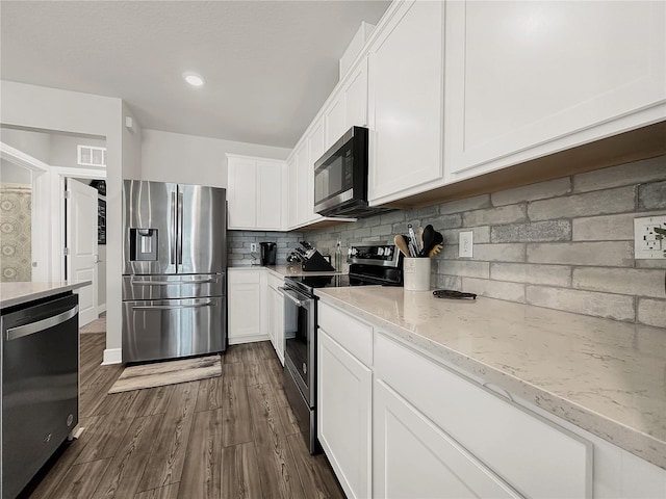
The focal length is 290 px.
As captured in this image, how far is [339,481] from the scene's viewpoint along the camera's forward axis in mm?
1286

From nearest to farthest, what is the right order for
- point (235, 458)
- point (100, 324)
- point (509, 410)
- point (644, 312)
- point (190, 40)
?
point (509, 410) → point (644, 312) → point (235, 458) → point (190, 40) → point (100, 324)

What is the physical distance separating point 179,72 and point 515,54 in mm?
2593

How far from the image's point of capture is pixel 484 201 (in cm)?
126

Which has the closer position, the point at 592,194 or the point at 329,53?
the point at 592,194

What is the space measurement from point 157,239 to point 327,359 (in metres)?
2.34

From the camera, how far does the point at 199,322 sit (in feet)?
9.78

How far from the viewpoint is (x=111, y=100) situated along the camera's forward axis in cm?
283

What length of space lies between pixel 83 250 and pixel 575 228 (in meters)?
5.50

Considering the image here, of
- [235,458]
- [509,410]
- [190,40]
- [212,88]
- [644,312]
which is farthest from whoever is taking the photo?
[212,88]

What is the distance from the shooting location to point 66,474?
1.43 m

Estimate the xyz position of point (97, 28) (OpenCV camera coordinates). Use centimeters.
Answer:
(-161, -151, 195)

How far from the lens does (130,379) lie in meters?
2.48

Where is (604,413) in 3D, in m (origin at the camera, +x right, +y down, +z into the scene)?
(0.34, 0.21, 0.36)

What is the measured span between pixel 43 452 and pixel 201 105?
2.90 m

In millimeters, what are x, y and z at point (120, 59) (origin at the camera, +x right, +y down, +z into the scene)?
(-1678, -1498, 2248)

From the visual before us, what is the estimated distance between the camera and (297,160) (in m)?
3.10

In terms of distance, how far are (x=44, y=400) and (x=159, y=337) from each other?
4.97 ft

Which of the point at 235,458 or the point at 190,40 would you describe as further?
the point at 190,40

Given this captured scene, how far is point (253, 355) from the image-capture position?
3.04 meters

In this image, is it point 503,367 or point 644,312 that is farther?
point 644,312

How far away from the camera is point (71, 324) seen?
161cm

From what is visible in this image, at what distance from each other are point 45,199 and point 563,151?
517 cm
